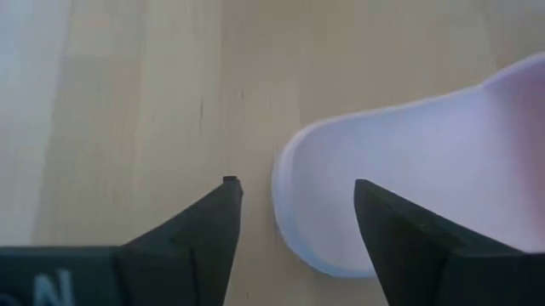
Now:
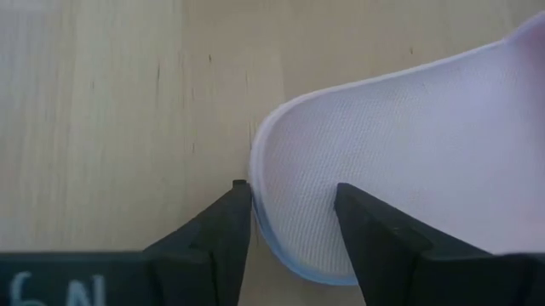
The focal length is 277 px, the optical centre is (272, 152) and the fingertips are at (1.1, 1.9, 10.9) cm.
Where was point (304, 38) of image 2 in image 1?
[316, 79]
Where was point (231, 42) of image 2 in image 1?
[258, 80]
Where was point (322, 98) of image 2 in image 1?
[336, 123]
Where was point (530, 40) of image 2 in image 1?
[499, 88]
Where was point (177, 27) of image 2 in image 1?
[216, 69]
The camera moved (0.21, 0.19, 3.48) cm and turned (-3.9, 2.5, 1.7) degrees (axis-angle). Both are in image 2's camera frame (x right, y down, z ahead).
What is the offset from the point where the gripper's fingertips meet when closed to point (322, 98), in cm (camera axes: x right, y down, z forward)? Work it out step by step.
Same point in image 1: (336, 123)
Lens distortion: small
With the camera's turn undone = (336, 123) rotated by (3.9, -2.5, -1.7) degrees = (323, 102)
Shift in y = 102 − 98 = 4 px, too small to triangulate
Depth ≈ 12.5 cm
Right of the camera = (x − centre x) × depth / focal length = (322 − 272) × 12.5 / 277 = 2.3 cm
Down from the camera = (y − centre y) × depth / focal length = (98 − 152) × 12.5 / 277 = -2.4 cm
From the fingertips = (right, down, depth) − fingertips = (2.3, -2.4, 12.5) − (1.1, 1.9, 10.9) = (1.2, -4.3, 1.6) cm
Would the fingertips close on that exact spot? no
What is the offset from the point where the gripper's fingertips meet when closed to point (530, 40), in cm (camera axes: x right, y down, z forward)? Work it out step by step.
Same point in image 1: (499, 88)
Lens distortion: small
With the camera's turn undone = (499, 88) rotated by (3.9, -2.5, -1.7) degrees = (481, 64)
Shift in x = 481 − 530 = -49 px
Pixels from centre = 481 − 272 = 209 px
Depth = (focal length × move right − pixels from centre × move ahead) / shift = (277 × 0.21 − 209 × 3.48) / (-49) = (58.17 − 727.32) / (-49) = -669.15 / (-49) = 13.7 cm
Right of the camera ≈ 12.9 cm
Down from the camera ≈ -5.6 cm
From the fingertips = (right, down, depth) − fingertips = (12.9, -5.6, 13.7) − (1.1, 1.9, 10.9) = (11.8, -7.5, 2.8) cm
Would the fingertips close on that exact spot? no
